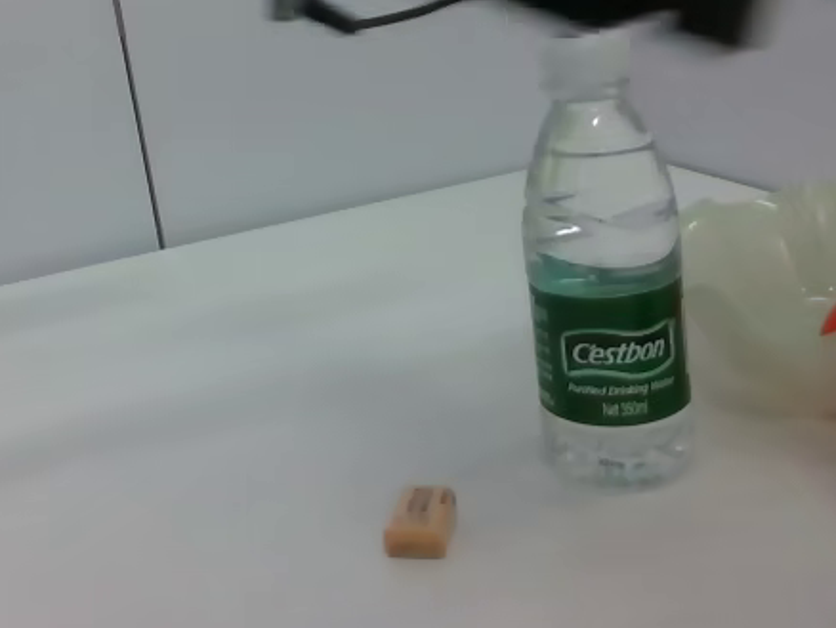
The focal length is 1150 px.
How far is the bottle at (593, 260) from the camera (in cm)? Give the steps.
True size ≈ 5.8 cm
Opposite edges: (528, 266), (680, 254)
Apparent size = √((680 - 528)² + (266 - 254)²) = 152 px
Distance from the camera = focal length × true size / apparent size = 1150 × 5.8 / 152 = 43.9 cm
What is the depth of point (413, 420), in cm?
54.7
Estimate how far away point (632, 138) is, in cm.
44.2
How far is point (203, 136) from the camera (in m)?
0.902
